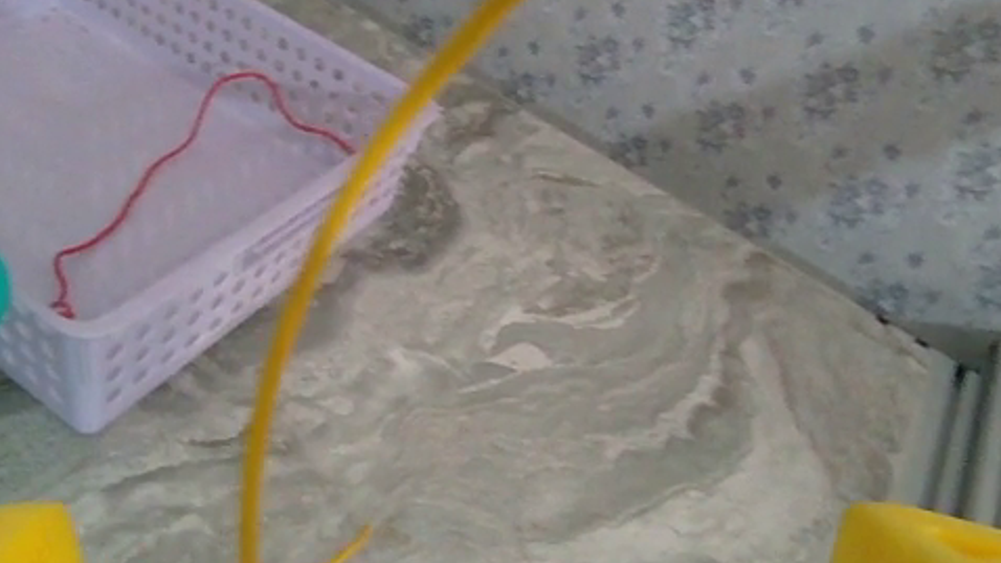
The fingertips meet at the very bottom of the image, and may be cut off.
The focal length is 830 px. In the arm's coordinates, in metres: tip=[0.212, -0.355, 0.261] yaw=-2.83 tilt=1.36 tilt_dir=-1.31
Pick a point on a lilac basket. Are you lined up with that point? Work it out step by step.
Lilac basket: pixel (181, 335)
Going straight down, the gripper lands: below the picture
Gap right in the picture ≈ -0.076 m
Gap up in the picture ≈ 0.210 m
Picture right, in the arm's axes = (cos(yaw), sin(yaw)) = (cos(-2.83), sin(-2.83)) = (-0.952, -0.307)
Picture up, in the arm's axes = (-sin(yaw), cos(yaw)) = (0.307, -0.952)
Move = gap right × picture right + gap up × picture up = -0.076 × (-0.952, -0.307) + 0.210 × (0.307, -0.952) = (0.137, -0.177) m
New position = tip + move = (0.212, -0.355) + (0.137, -0.177) = (0.349, -0.532) m
Distance to move = √(0.137² + (-0.177)²) = 0.224 m
Lined up (within 0.02 m)? 0.224 ≥ 0.02, so no
